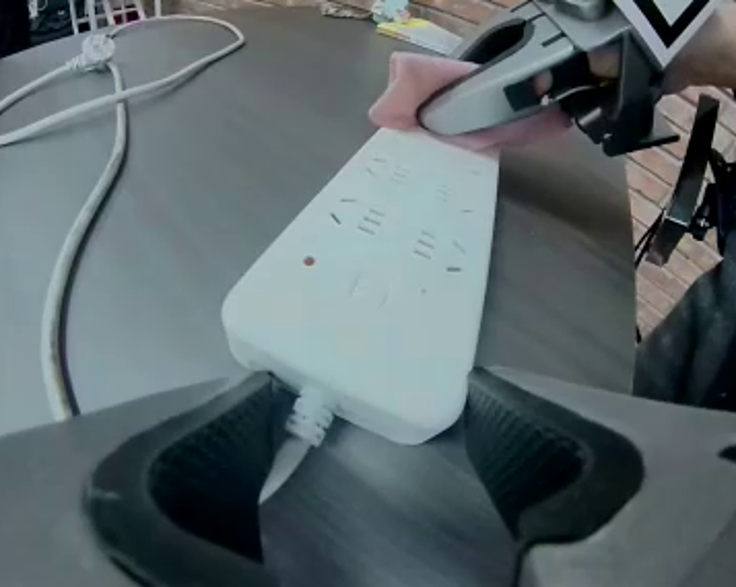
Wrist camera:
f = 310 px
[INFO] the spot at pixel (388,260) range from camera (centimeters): 12.1
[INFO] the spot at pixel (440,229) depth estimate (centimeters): 13.7
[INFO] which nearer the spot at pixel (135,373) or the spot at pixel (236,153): spot at pixel (135,373)
